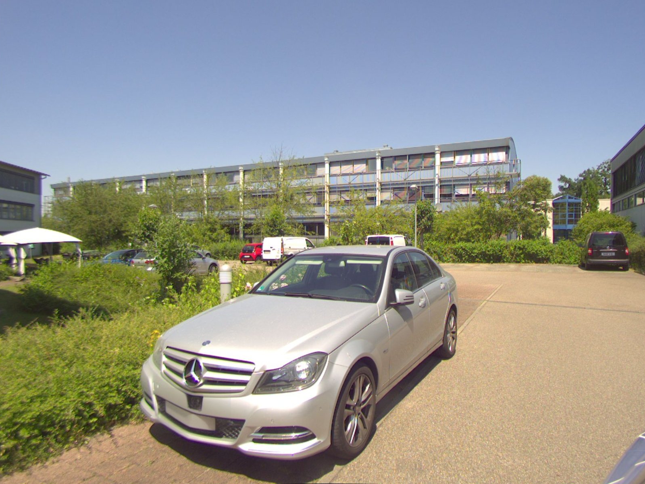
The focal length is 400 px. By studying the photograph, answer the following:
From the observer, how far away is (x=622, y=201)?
3825cm

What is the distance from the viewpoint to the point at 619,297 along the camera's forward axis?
33.5ft

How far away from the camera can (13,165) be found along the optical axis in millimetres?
43725

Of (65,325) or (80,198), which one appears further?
(80,198)

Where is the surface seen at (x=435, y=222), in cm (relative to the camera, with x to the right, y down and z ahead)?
(672, -113, 2366)

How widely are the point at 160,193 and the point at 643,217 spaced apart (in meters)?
43.6

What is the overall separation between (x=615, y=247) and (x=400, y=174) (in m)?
22.7

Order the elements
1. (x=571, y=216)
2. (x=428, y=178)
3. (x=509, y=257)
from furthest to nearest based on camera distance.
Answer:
(x=571, y=216) → (x=428, y=178) → (x=509, y=257)

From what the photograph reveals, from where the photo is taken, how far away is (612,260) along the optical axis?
60.2 ft

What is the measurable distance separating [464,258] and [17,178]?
4869 centimetres

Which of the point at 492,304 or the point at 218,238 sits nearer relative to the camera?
the point at 492,304

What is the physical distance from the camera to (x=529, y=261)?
23844mm

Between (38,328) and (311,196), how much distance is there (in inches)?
1294

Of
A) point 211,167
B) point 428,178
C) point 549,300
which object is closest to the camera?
point 549,300

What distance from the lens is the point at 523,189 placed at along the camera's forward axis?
27.0 m

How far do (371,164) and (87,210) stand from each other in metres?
30.9

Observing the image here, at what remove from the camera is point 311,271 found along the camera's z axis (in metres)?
4.99

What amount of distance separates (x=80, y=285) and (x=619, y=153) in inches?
1830

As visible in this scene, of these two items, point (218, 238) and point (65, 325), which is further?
point (218, 238)

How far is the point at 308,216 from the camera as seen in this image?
4497cm

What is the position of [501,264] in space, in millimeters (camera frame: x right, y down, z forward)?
(10137, 1240, 22392)

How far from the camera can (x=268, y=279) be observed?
4.38 m

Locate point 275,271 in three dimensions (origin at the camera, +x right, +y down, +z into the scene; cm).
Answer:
(-51, 32, 448)
